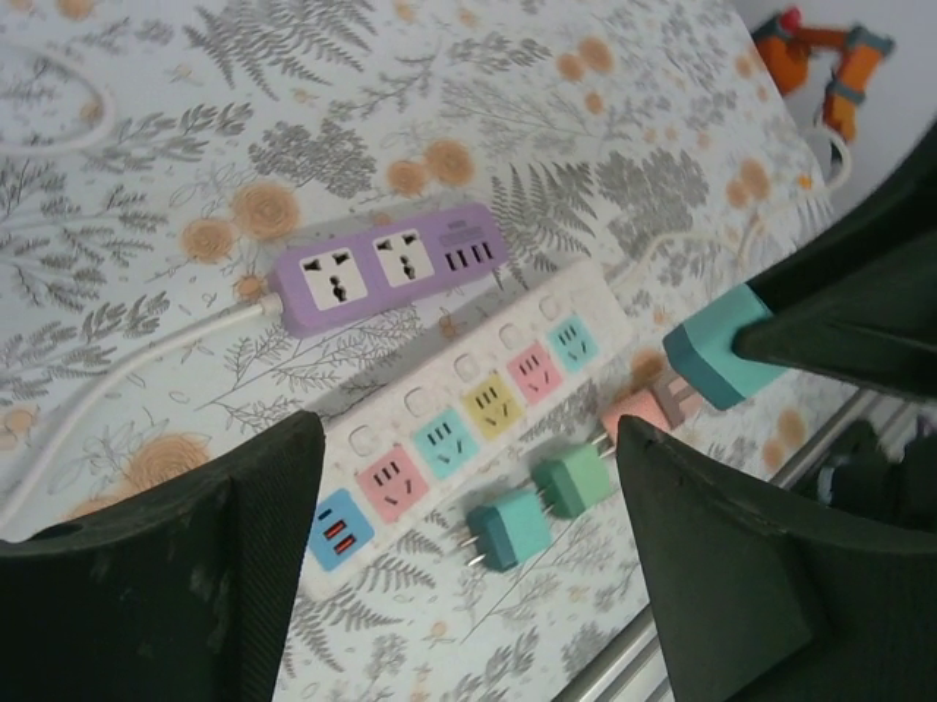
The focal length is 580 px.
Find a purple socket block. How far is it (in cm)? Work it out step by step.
Location: (463, 240)
Endpoints: (375, 227), (400, 305)
Size in the image = √((400 − 375)² + (305 − 227)²) = 82 px
Actual size ≈ 5.3 cm
Distance from the camera = focal length × actual size / size in the image = 580 × 5.3 / 82 = 37.5 cm
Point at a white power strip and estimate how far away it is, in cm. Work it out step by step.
Location: (404, 449)
Endpoints: (408, 375), (484, 464)
Size in the image = √((484 − 408)² + (464 − 375)²) = 117 px
Actual size ≈ 7.5 cm
Distance from the camera = focal length × actual size / size in the image = 580 × 7.5 / 117 = 37.2 cm
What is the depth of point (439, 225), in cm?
39.1
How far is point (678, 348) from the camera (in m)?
0.26
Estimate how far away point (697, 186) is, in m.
0.56
